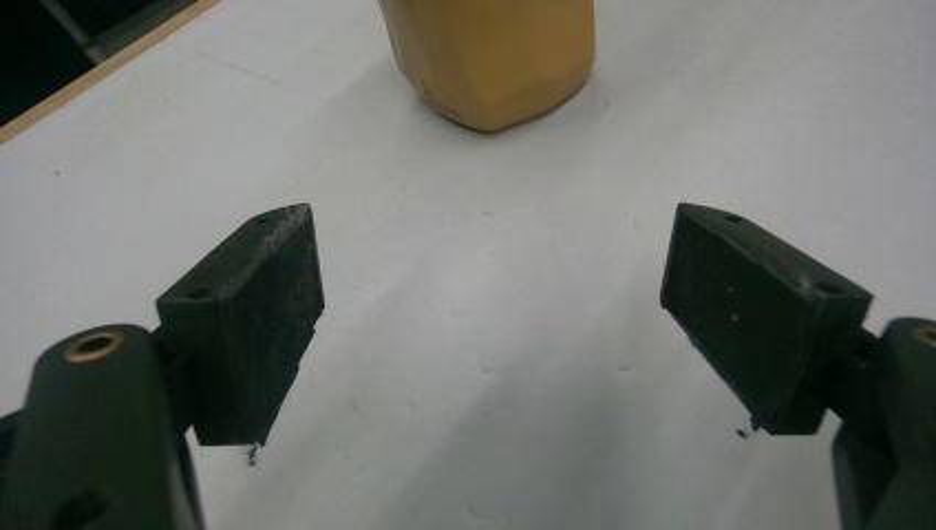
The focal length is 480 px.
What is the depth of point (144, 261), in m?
0.20
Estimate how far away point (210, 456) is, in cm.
13.6
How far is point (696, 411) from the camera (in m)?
0.11
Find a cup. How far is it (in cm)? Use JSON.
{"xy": [493, 56], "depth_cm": 16.4}
